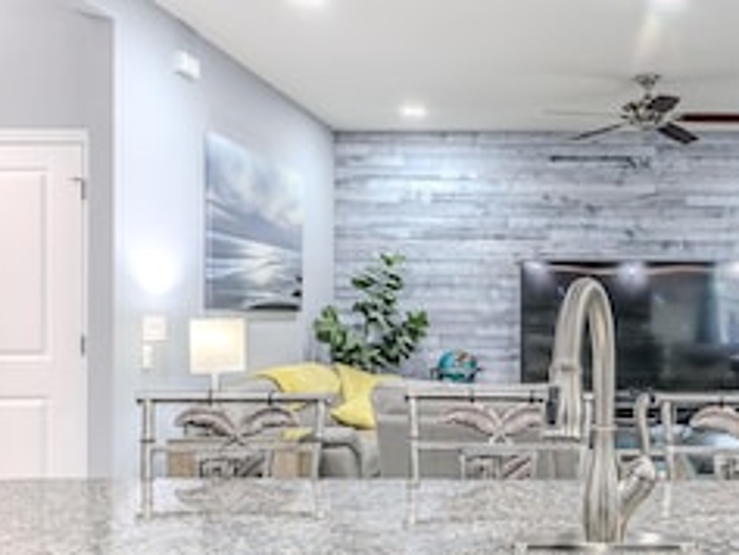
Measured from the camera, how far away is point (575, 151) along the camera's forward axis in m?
7.83

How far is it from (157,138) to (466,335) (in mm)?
3380

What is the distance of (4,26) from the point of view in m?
5.12

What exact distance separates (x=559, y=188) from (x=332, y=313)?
6.43 ft

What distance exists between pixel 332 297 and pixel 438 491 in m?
6.38

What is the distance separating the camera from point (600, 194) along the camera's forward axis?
306 inches

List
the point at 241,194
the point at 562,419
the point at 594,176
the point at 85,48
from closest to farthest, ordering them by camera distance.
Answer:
the point at 562,419, the point at 85,48, the point at 241,194, the point at 594,176

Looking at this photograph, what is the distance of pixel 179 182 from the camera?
5470 millimetres

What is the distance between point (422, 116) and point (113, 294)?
10.9ft

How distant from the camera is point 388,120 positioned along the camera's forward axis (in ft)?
25.4

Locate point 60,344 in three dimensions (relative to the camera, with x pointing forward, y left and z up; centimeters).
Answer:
(497, 131, -31)

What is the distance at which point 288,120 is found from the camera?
7.21 metres

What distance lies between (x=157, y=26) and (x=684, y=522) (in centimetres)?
440

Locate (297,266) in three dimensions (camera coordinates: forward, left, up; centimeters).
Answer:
(720, 43, 7)

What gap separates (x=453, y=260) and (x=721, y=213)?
2102 millimetres

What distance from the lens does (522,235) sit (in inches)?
311

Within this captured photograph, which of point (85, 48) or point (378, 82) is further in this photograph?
point (378, 82)

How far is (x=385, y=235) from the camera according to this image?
8161 millimetres

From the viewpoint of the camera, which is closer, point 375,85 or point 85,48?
point 85,48

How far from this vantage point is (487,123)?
7.60 meters

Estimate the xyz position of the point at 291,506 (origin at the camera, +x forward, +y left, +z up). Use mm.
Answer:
(1660, 112, -359)

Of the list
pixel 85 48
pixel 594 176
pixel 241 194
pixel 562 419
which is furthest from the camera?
pixel 594 176
